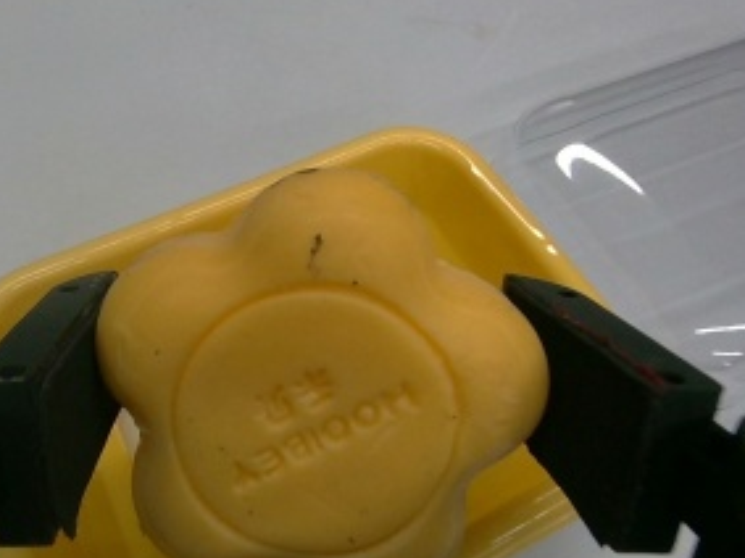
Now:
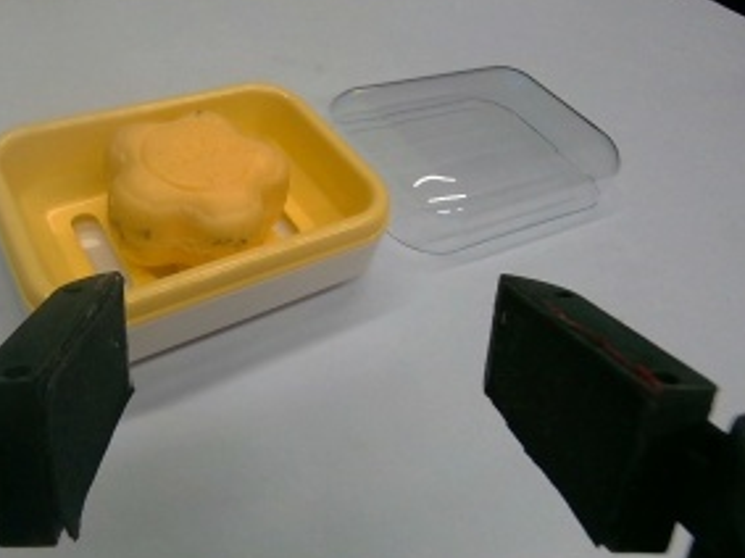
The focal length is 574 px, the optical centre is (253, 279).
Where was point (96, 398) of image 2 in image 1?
on the gripper
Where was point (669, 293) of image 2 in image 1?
out of view
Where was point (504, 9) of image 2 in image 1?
out of view
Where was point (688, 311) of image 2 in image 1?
out of view
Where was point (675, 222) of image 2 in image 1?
out of view
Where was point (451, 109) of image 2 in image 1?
[701, 92]
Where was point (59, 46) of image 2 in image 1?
[94, 30]
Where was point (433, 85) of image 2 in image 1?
[666, 46]
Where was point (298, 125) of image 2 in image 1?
[476, 207]
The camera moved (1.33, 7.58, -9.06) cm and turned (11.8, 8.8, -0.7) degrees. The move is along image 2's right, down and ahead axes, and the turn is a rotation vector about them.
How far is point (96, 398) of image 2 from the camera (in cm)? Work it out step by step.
In image 1: it moves with the camera, so can't triangulate
Depth ≈ 8.3 cm
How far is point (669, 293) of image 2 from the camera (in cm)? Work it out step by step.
In image 1: out of view, so can't triangulate
Depth ≈ 24.6 cm
